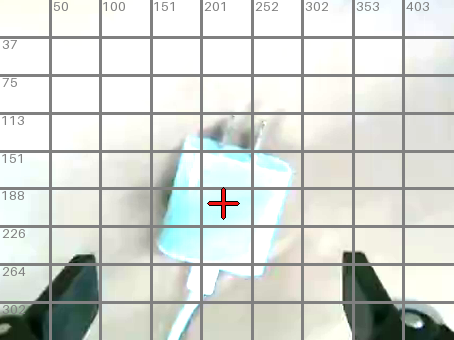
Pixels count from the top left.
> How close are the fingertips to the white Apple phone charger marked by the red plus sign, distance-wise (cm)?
2.0 cm
